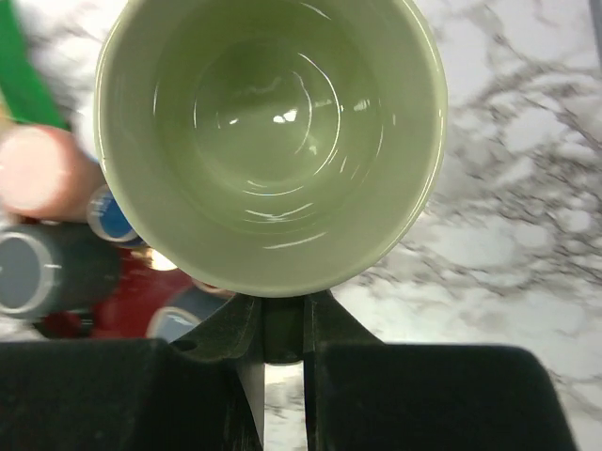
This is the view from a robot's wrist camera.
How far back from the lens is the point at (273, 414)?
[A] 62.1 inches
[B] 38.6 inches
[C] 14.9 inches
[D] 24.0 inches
C

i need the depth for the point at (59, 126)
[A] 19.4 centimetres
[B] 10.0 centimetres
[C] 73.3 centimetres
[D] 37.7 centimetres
D

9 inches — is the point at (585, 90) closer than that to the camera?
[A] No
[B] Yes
A

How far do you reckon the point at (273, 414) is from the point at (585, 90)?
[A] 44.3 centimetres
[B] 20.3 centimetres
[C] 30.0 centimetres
A

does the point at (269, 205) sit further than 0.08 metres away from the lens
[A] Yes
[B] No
A

